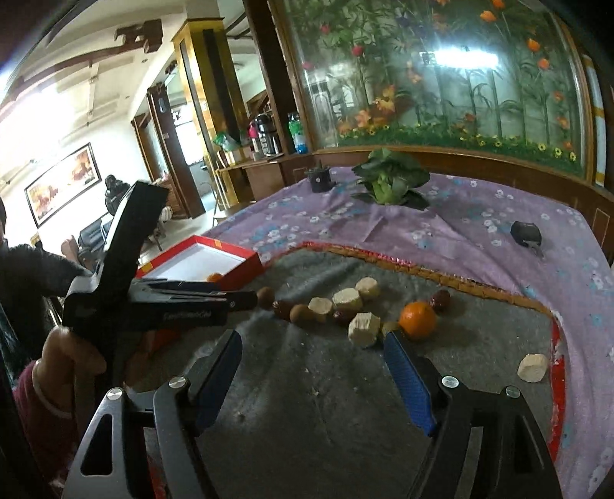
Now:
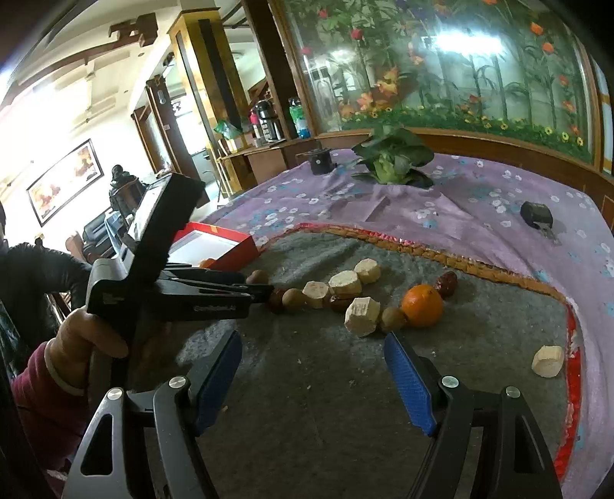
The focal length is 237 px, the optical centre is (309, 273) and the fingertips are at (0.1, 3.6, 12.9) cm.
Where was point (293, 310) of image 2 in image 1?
[300, 324]
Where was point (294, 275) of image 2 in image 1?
[299, 291]
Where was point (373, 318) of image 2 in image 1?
[374, 331]
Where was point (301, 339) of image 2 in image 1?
[308, 351]
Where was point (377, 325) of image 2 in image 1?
[377, 337]
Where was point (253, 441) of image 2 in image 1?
[267, 443]
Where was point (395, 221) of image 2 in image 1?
[392, 242]
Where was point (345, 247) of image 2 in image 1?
[346, 266]
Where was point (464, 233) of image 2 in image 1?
[457, 254]
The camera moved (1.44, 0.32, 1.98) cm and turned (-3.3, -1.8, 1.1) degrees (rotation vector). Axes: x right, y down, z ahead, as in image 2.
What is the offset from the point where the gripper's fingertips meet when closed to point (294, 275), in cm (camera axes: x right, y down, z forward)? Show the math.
Same point in image 1: (299, 291)
Lens distortion: small
Without the rotation = (299, 291) rotated by (3.3, 1.8, -1.1) degrees = (307, 277)
Parallax in x = 307 - 294 = 13 px
Pixels from centre = 307 - 309 = -2 px
Depth = (focal length * move right - pixels from centre * move ahead) / parallax = (237 * 1.44 - (-2) * 1.98) / 13 = (341.28 - (-3.96)) / 13 = 345.24 / 13 = 26.6 cm
Right of the camera = (x - centre x) * depth / focal length = (294 - 309) * 26.6 / 237 = -1.7 cm
Down from the camera = (y - centre y) * depth / focal length = (275 - 273) * 26.6 / 237 = 0.2 cm
Offset = (right, down, depth) - fingertips = (-1.7, 0.2, 26.6) - (0.1, 3.6, 12.9) = (-1.8, -3.4, 13.7) cm
Is that point where the fingertips would close? no
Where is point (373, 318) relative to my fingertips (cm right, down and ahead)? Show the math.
Same point in image 1: (374, 331)
Lens distortion: too large to triangulate
Depth by eye: about 17.5 cm
Right of the camera: about 4.9 cm
Down from the camera: about 3.5 cm
Offset = (right, down, depth) - fingertips = (4.9, 3.5, 17.5) - (0.1, 3.6, 12.9) = (4.8, -0.1, 4.6) cm
Is that point where the fingertips would close? no
